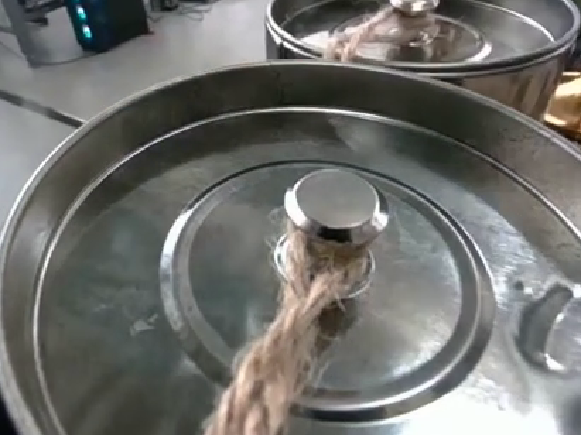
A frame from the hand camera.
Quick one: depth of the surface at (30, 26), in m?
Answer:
3.029 meters.
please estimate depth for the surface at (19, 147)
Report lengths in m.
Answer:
2.077 meters.
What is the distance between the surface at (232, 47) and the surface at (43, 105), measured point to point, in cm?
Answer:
117.9 centimeters.
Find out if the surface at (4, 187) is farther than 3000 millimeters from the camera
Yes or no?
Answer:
No.
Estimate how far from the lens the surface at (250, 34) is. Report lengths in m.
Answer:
3.009 meters.
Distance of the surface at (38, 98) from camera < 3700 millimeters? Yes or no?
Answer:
Yes.
